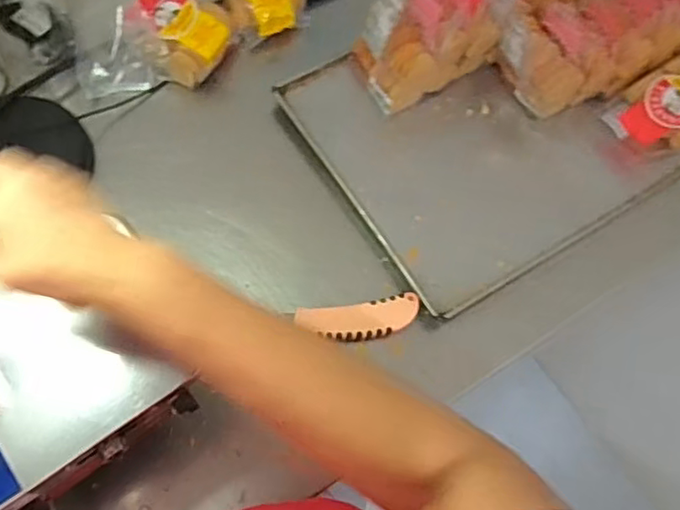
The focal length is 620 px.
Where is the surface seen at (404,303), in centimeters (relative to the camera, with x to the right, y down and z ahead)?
(6.1, 4.9, 62.3)

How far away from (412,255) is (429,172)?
0.108 metres

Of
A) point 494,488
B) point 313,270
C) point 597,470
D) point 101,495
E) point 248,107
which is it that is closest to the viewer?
point 494,488

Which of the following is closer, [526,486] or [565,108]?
[526,486]

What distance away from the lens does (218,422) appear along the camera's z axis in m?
0.570

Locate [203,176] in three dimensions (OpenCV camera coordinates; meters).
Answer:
(-0.159, -0.091, 0.719)

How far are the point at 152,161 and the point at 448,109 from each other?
1.111 feet

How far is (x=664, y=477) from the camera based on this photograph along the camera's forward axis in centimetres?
126.7

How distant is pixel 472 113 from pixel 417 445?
1.589ft

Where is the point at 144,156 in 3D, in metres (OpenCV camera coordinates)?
(-0.225, -0.112, 0.702)

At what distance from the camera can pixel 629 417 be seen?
4.273ft

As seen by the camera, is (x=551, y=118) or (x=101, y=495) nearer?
(x=101, y=495)

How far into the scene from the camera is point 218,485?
0.550 metres

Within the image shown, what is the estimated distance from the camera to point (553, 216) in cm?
68.8

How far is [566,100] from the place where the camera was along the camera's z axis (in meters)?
0.700

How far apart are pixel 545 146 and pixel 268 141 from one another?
309mm

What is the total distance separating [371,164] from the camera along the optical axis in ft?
2.251

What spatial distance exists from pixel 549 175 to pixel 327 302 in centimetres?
28.2

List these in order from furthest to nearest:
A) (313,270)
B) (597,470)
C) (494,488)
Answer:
(597,470) > (313,270) > (494,488)

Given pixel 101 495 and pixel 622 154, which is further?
pixel 622 154

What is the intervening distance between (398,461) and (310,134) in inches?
16.95

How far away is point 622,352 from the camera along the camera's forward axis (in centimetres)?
128.1

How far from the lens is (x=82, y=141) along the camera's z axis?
0.663 meters
